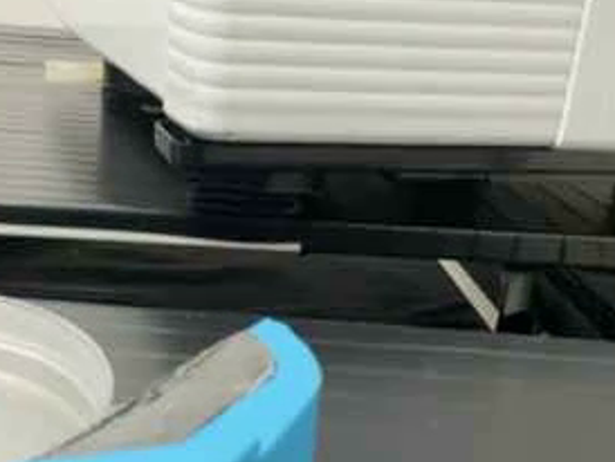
Which would the camera see as farther away: the point at [86, 66] or the point at [160, 169]? -> the point at [86, 66]
Which of these is closer to the viewer: the point at [207, 106] or the point at [344, 245]? -> the point at [207, 106]
What's the distance from my viewpoint to the point at [510, 229]? -> 39.1 cm
What's the camera's distance to the point at [180, 21]? -> 30.6 cm
distance camera the point at [286, 243] -> 38.0 cm
